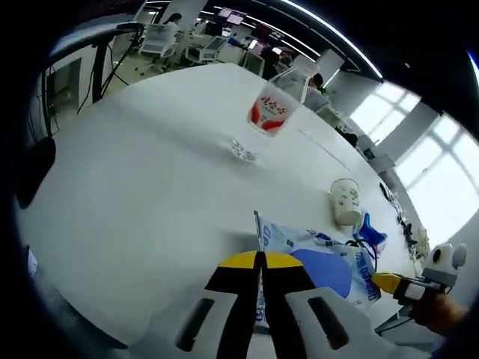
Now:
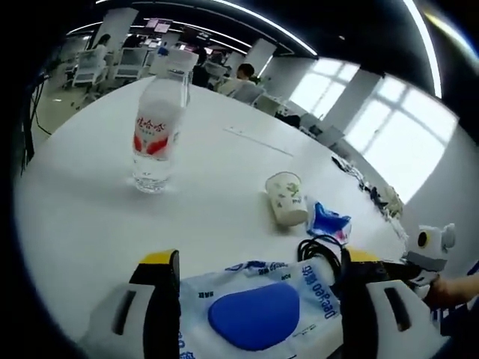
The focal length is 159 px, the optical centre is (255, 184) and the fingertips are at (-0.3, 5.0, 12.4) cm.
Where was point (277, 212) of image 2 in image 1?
[337, 209]
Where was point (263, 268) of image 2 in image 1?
[329, 241]
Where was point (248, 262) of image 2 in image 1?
[319, 233]
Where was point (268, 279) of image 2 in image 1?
[331, 251]
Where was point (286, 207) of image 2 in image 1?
[346, 207]
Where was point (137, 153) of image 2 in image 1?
[251, 124]
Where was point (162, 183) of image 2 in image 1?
[253, 156]
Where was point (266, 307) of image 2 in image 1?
[328, 271]
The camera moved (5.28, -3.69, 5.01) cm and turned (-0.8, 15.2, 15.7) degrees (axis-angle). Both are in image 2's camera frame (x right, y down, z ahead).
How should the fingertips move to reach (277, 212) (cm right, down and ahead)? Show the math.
In image 1: (337, 209)
Lens distortion: small
Without the rotation = (337, 209) rotated by (0.8, -15.2, -15.7) degrees = (292, 189)
Disparity in y = 189 − 212 = -23 px
Pixels from centre = 189 − 184 = 5 px
Depth = (focal length × move down − pixels from centre × move ahead) / disparity = (159 × (-3.69) − 5 × 5.01) / (-23) = (-586.71 − 25.05) / (-23) = -611.76 / (-23) = 26.6 cm
Right of the camera = (x − centre x) × depth / focal length = (277 − 255) × 26.6 / 159 = 3.7 cm
Down from the camera = (y − centre y) × depth / focal length = (212 − 184) × 26.6 / 159 = 4.7 cm
Offset = (right, down, depth) − fingertips = (3.7, 4.7, 26.6) − (-0.3, 5.0, 12.4) = (4.0, -0.3, 14.2) cm
Would closing now pinch that exact spot? no
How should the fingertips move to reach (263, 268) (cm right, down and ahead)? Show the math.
In image 1: (329, 241)
Lens distortion: too large to triangulate
Depth ≈ 17.9 cm
Right of the camera ≈ 1.1 cm
Down from the camera ≈ 10.6 cm
Offset = (right, down, depth) − fingertips = (1.1, 10.6, 17.9) − (-0.3, 5.0, 12.4) = (1.4, 5.6, 5.5) cm
Would closing now pinch that exact spot? no
